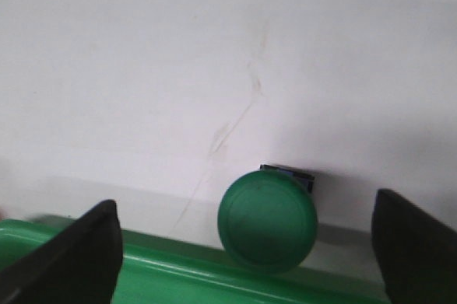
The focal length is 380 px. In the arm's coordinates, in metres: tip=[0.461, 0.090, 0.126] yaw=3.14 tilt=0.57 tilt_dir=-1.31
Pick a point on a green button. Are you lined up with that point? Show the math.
Green button: pixel (266, 215)
Where the gripper would land: (267, 217)
Error right in the picture ≈ 0.000 m
Error up in the picture ≈ 0.001 m
Picture right, in the arm's axes = (cos(yaw), sin(yaw)) = (cos(3.14), sin(3.14)) = (-1.000, 0.002)
Picture up, in the arm's axes = (-sin(yaw), cos(yaw)) = (-0.002, -1.000)
Move = error right · picture right + error up · picture up = 0.000 · (-1.000, 0.002) + 0.001 · (-0.002, -1.000) = (0.000, -0.001) m
New position = tip + move = (0.461, 0.090) + (0.000, -0.001) = (0.461, 0.089) m
Distance to move = √(0.000² + (-0.001)²) = 0.001 m
Lined up (within 0.02 m)? 0.001 < 0.02, so yes
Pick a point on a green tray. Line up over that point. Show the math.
Green tray: pixel (168, 276)
Where the gripper would land: (267, 217)
Error right in the picture ≈ -0.059 m
Error up in the picture ≈ -0.032 m
Picture right, in the arm's axes = (cos(yaw), sin(yaw)) = (cos(3.14), sin(3.14)) = (-1.000, 0.002)
Picture up, in the arm's axes = (-sin(yaw), cos(yaw)) = (-0.002, -1.000)
Move = error right · picture right + error up · picture up = -0.059 · (-1.000, 0.002) + (-0.032) · (-0.002, -1.000) = (0.059, 0.032) m
New position = tip + move = (0.461, 0.090) + (0.059, 0.032) = (0.520, 0.122) m
Distance to move = √(0.059² + 0.032²) = 0.067 m
Lined up already (within 0.02 m)? 0.067 ≥ 0.02, so no
